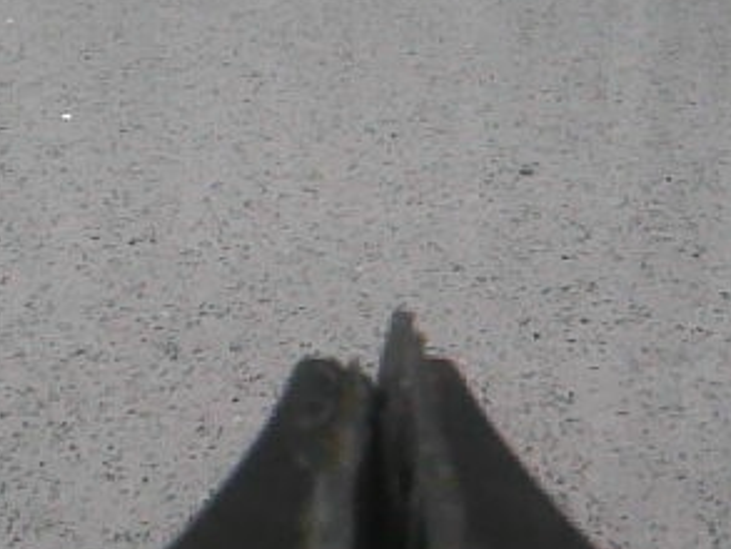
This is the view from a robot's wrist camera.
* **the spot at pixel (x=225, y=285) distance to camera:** 40.6 centimetres.
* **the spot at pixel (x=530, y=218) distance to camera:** 43.3 centimetres.
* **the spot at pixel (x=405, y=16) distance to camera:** 57.5 centimetres.
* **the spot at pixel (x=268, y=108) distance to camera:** 50.3 centimetres.
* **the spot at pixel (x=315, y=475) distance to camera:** 9.5 centimetres.
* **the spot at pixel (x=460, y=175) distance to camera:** 45.7 centimetres.
